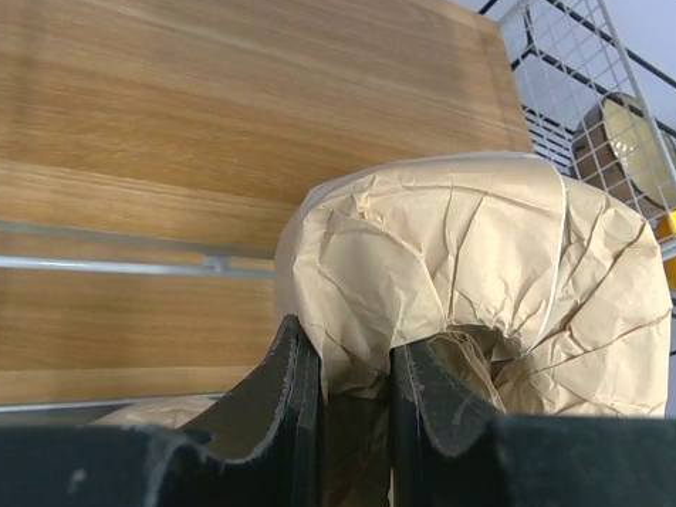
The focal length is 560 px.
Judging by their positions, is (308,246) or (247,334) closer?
(308,246)

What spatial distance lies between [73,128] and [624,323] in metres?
0.183

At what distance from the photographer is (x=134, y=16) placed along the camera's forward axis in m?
0.230

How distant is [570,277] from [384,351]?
4.5cm

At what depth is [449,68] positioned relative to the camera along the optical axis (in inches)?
12.74

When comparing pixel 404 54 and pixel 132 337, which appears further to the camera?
pixel 132 337

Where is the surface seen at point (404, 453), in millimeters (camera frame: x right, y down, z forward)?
(11, 34, 92)

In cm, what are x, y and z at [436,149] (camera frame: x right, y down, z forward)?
(5.1, -5.3, 28.8)

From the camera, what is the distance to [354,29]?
0.970 feet

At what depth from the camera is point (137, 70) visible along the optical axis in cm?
22.0

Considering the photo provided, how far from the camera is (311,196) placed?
12.6cm

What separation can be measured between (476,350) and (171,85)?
6.45 inches

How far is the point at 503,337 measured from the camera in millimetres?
121

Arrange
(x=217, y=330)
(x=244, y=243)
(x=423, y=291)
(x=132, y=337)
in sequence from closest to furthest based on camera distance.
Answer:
(x=423, y=291)
(x=244, y=243)
(x=132, y=337)
(x=217, y=330)

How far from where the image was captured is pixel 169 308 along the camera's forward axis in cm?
43.4

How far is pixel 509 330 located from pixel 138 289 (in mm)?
361

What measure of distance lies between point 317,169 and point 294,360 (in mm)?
143

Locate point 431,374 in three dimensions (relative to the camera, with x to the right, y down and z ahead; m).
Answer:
(0.017, 0.023, 0.103)

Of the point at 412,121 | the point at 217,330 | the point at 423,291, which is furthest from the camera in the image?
the point at 217,330

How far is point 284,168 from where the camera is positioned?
23.5cm

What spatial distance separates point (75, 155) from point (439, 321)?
143mm

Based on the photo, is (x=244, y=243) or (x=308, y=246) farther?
(x=244, y=243)

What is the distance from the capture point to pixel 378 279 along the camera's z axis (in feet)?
0.382
